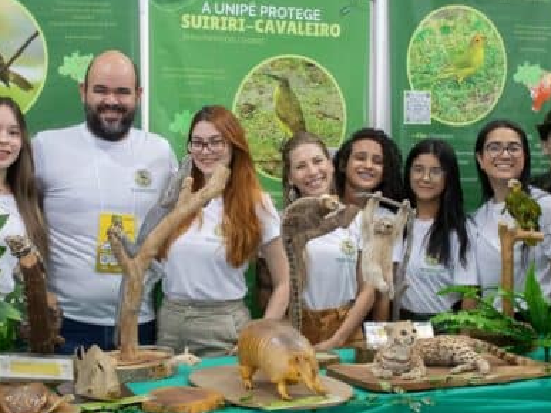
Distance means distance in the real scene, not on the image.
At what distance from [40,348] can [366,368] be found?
2.84 ft

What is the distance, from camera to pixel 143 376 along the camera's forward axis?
2.54 m

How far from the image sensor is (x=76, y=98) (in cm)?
395

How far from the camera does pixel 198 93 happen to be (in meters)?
4.15

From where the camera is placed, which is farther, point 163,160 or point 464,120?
point 464,120

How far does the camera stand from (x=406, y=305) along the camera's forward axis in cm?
370

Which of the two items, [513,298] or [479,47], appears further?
[479,47]

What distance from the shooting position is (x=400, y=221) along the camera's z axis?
2793mm

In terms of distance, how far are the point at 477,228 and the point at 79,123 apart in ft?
5.47

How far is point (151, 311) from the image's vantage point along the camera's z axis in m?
3.62

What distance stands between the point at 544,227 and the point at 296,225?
4.18ft

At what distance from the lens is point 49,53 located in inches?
153

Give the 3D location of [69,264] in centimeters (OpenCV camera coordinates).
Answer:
(-76, 21, 351)

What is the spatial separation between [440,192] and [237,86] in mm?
1049

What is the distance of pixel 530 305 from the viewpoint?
2.86 metres

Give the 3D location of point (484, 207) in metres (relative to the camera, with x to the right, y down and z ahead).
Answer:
(0.83, 0.00, 3.86)

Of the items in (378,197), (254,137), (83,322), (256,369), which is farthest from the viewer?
(254,137)

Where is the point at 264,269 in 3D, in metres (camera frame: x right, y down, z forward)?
(-0.04, 0.24, 3.63)

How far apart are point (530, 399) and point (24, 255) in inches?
52.3

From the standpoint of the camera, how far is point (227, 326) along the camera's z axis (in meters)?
3.25

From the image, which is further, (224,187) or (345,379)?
(224,187)

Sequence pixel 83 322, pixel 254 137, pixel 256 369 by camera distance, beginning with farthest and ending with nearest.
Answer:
pixel 254 137, pixel 83 322, pixel 256 369

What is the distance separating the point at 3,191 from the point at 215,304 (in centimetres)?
81
